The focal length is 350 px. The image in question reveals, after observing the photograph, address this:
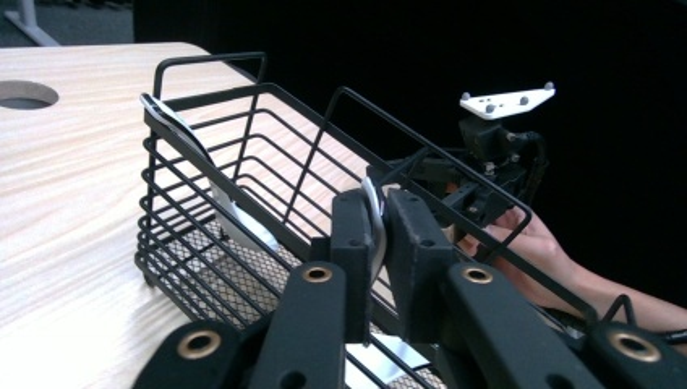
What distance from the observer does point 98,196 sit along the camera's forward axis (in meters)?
0.258

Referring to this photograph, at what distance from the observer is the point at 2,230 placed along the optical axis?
0.702 ft

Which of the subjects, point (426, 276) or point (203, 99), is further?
point (203, 99)

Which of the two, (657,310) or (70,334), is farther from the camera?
(657,310)

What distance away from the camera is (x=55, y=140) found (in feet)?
0.929

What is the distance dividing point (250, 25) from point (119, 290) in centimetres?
144.3

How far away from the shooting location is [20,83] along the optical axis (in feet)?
1.055

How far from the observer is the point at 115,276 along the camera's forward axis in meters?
0.218

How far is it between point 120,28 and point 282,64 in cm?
120.1

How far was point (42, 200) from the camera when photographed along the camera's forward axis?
23.9cm

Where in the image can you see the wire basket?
[201, 213]

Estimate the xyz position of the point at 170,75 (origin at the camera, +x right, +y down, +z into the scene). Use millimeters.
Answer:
(-210, -146, 426)

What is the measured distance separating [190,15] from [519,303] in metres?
1.630

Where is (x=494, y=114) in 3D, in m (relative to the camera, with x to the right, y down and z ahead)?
(0.125, -0.066, 0.288)

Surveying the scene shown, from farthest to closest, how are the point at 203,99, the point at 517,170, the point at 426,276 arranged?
the point at 517,170 > the point at 203,99 > the point at 426,276

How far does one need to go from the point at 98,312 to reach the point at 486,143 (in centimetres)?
29.4

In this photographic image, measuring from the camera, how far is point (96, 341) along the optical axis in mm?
188

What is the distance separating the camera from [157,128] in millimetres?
139

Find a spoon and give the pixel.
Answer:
[373,213]
